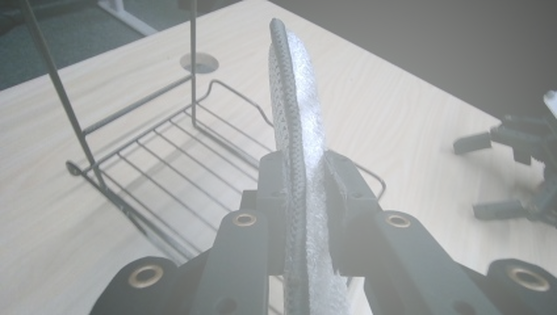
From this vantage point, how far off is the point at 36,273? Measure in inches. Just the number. 7.4
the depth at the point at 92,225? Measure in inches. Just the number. 8.5
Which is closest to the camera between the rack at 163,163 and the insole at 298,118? insole
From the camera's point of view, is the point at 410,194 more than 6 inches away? Yes
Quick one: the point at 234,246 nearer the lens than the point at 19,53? Yes
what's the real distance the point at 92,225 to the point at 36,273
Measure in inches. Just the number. 1.7
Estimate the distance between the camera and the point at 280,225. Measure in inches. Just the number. 3.1
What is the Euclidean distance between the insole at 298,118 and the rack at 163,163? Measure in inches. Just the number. 7.7
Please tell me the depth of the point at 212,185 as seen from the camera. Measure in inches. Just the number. 10.3
